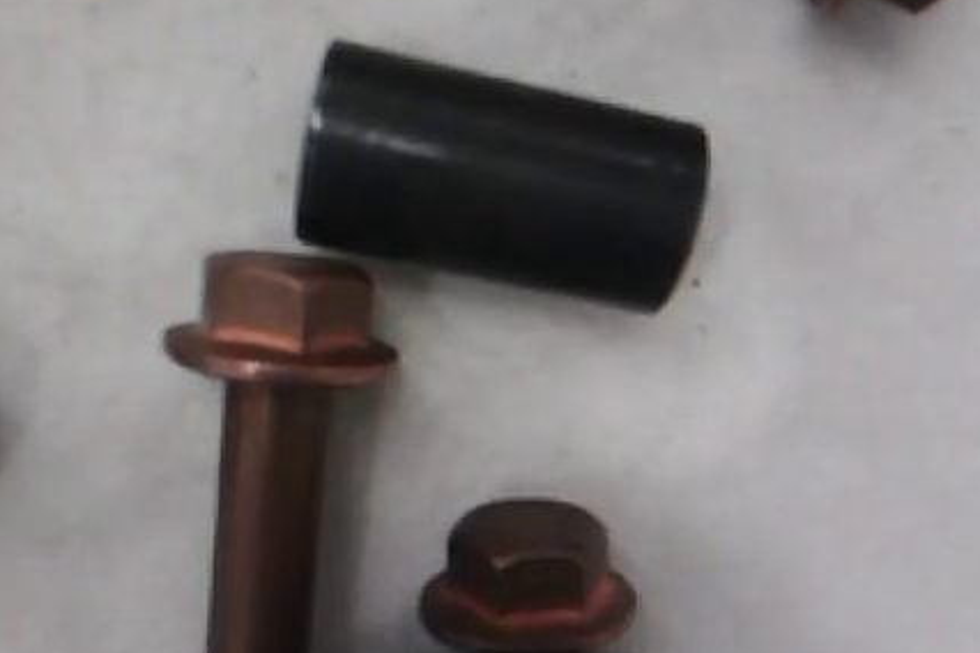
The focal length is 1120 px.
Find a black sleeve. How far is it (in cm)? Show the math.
Location: (502, 171)
Edge pixels: (305, 138), (698, 226)
Apparent size = √((698 − 305)² + (226 − 138)²) = 403 px
Physical size ≈ 3.3 cm
Depth = focal length × physical size ÷ apparent size = 1120 × 3.3 ÷ 403 = 9.2 cm
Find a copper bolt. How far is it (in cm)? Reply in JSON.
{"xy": [527, 578], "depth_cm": 9.8}
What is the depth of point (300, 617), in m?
0.102
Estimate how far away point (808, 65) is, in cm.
10.6
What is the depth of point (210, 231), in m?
0.100
